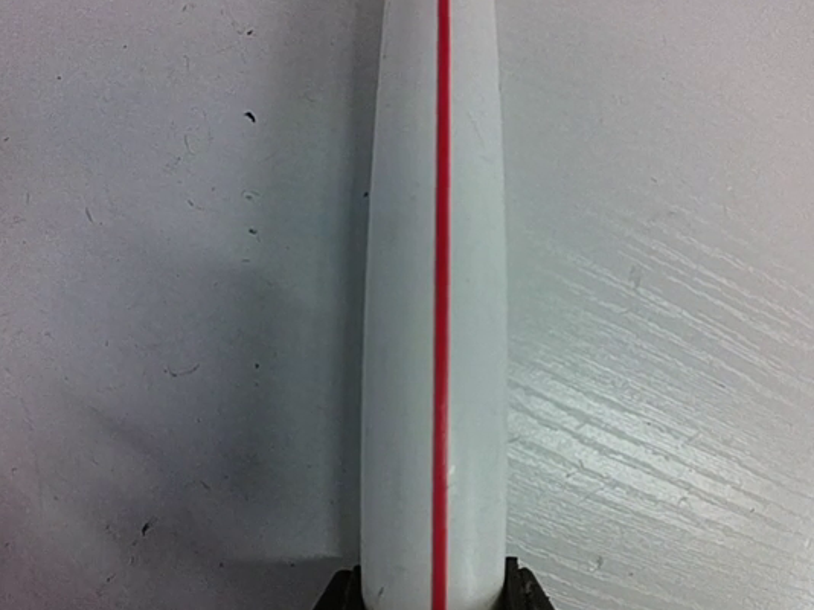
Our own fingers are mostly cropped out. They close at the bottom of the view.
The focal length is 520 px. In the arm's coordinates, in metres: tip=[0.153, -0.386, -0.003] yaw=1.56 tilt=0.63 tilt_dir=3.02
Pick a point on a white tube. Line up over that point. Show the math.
White tube: at (398, 348)
Spot straight below the gripper: (439, 584)
Error right in the image ≈ -0.007 m
Error up in the image ≈ 0.045 m
Image right, in the arm's axes = (cos(yaw), sin(yaw)) = (cos(1.56), sin(1.56)) = (0.011, 1.000)
Image up, in the arm's axes = (-sin(yaw), cos(yaw)) = (-1.000, 0.011)
Move = error right × image right + error up × image up = -0.007 × (0.011, 1.000) + 0.045 × (-1.000, 0.011) = (-0.045, -0.007) m
Goal = tip + move = (0.153, -0.386) + (-0.045, -0.007) = (0.108, -0.393) m
Length of the move = √((-0.045)² + (-0.007)²) = 0.046 m
Lined up before the move (within 0.02 m)? 0.046 ≥ 0.02, so no
